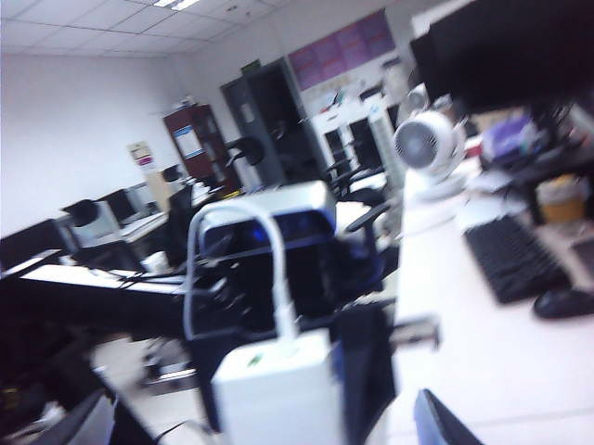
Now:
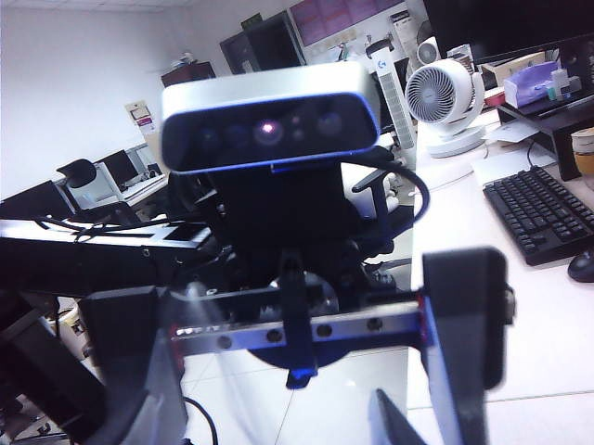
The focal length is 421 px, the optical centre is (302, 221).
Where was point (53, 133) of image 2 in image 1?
[56, 171]
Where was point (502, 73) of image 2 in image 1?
[484, 122]
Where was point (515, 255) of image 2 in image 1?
[488, 295]
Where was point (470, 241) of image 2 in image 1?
[450, 282]
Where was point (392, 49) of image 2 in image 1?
[384, 95]
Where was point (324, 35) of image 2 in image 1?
[320, 80]
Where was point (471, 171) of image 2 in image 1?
[452, 217]
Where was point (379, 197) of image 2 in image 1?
[370, 237]
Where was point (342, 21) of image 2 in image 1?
[336, 67]
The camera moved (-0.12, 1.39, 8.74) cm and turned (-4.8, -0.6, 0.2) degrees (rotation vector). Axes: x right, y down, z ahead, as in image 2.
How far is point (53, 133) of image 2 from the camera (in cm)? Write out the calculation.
Match in image 1: (56, 171)
Lens distortion: small
Corrected for the turn = (56, 171) rotated by (4.8, 0.6, -0.2) degrees = (58, 136)
Disparity in x = 58 - 53 = 5 px, too small to triangulate
Depth ~ 364.1 cm
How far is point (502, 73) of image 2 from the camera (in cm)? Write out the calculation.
Match in image 1: (484, 122)
Lens distortion: small
Corrected for the turn = (484, 122) rotated by (4.8, 0.6, -0.2) degrees = (493, 83)
Disparity in y = 83 - 73 = 10 px
Pixels from centre = 83 - 221 = -138 px
Depth = (focal length * move down - pixels from centre * move ahead) / disparity = (421 * 1.39 - (-138) * 8.74) / 10 = (585.19 - (-1206.12)) / 10 = 1791.31 / 10 = 179.1 cm
